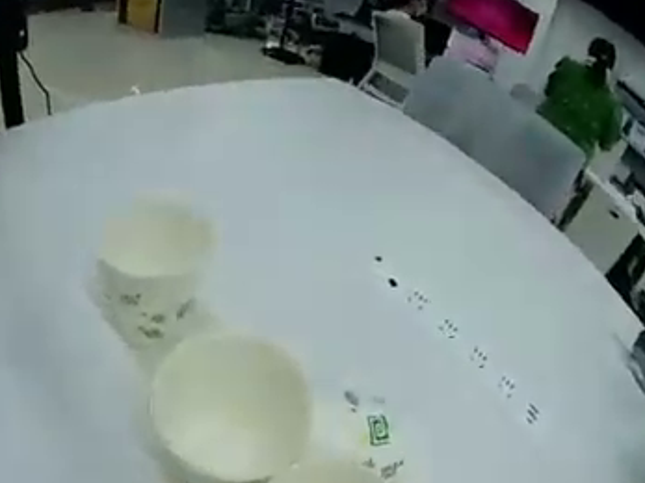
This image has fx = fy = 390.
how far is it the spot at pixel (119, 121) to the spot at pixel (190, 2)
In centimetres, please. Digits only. 422.4
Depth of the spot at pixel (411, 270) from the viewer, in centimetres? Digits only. 43.0
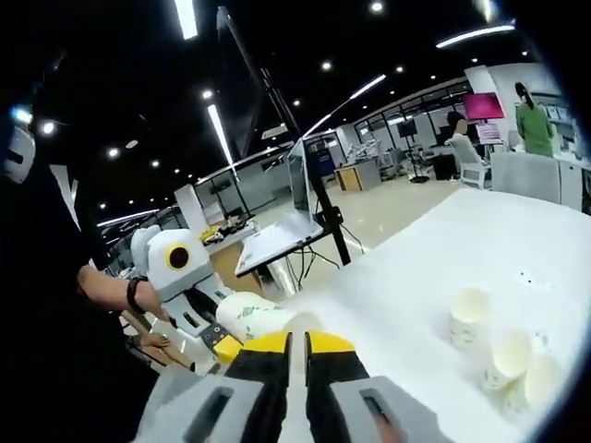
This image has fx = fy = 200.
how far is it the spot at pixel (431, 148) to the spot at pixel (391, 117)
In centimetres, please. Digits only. 182.3
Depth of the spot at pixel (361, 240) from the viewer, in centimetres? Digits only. 218.4
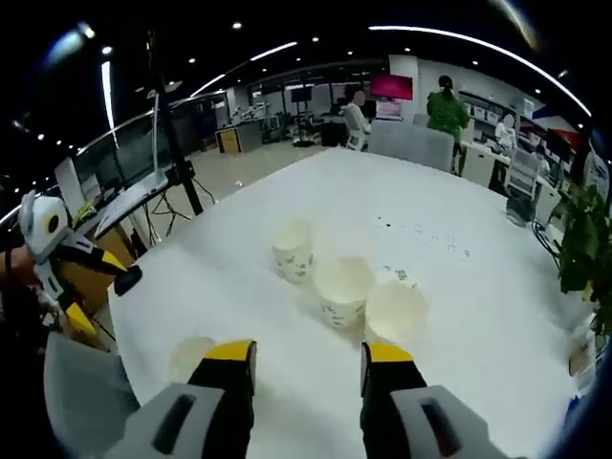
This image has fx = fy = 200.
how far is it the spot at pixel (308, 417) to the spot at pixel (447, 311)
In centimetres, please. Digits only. 25.7
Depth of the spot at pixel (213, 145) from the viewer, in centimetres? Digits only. 484.6
